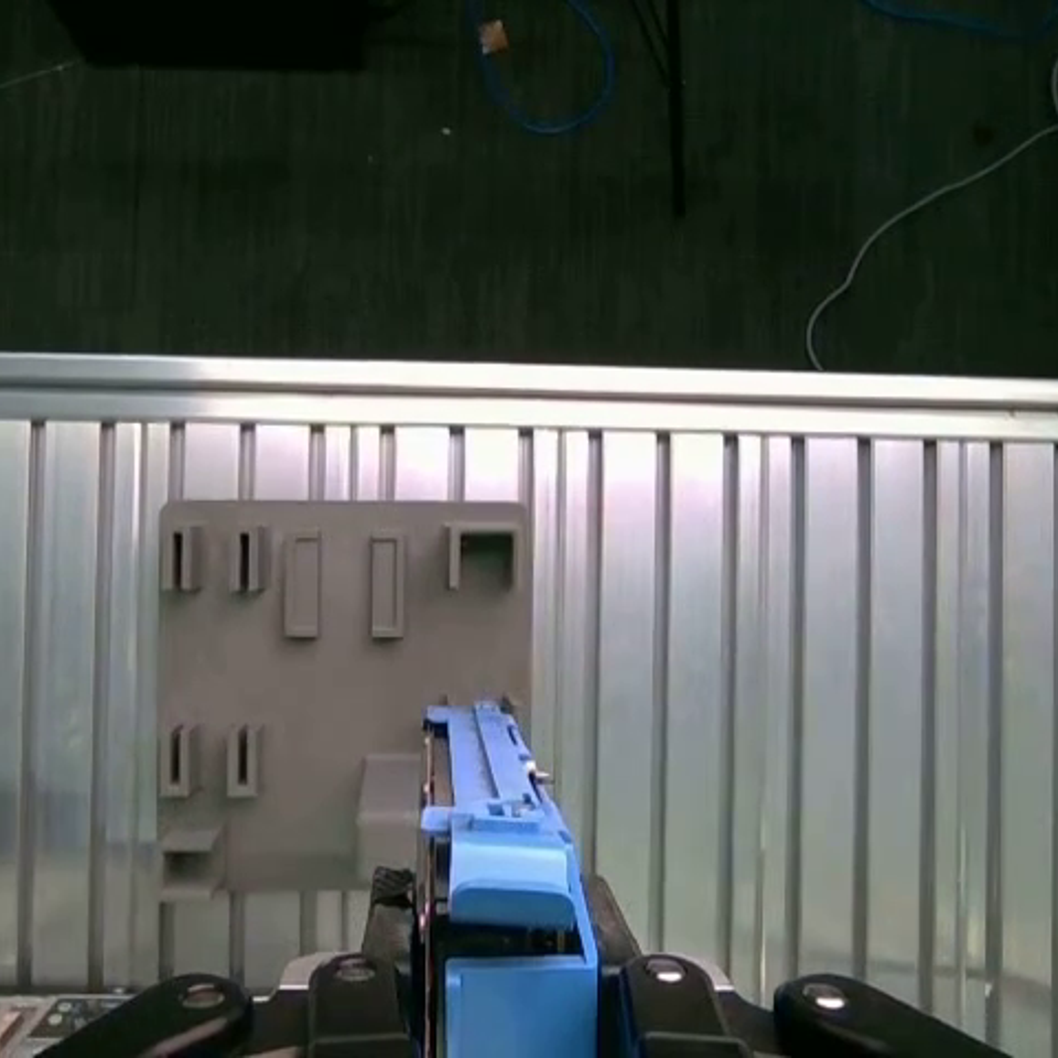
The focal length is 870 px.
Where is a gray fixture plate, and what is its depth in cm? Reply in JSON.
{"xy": [340, 664], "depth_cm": 48.2}
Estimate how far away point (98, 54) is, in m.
1.307
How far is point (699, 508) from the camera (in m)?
0.505
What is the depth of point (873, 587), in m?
0.508
